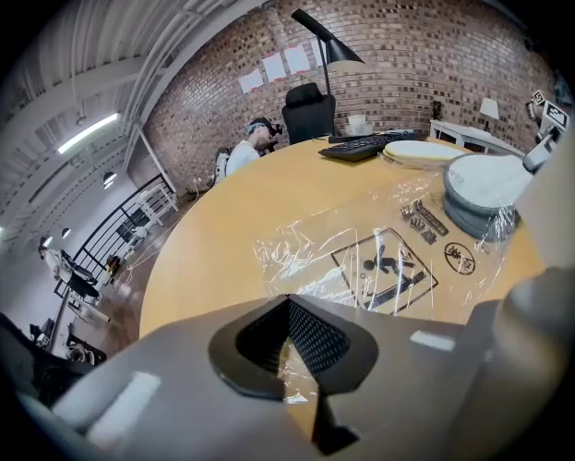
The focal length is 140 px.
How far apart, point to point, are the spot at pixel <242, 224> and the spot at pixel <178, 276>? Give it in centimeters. 13.2 centimeters
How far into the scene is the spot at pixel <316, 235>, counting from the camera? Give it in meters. 0.160 meters
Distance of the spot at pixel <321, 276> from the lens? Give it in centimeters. 13.0 centimeters
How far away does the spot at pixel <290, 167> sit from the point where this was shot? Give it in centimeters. 36.6 centimeters
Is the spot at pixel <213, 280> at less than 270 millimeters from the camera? yes
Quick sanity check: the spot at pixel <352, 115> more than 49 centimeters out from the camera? yes
